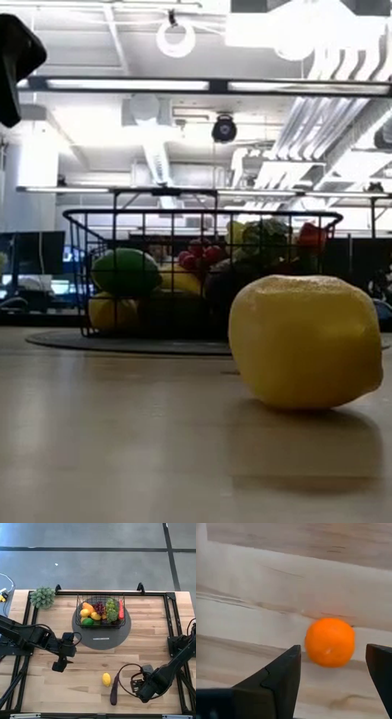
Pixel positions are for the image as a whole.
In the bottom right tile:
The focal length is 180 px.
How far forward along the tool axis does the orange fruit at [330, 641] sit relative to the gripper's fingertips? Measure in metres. About 0.035 metres.
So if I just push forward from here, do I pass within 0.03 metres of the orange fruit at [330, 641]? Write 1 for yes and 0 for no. 1
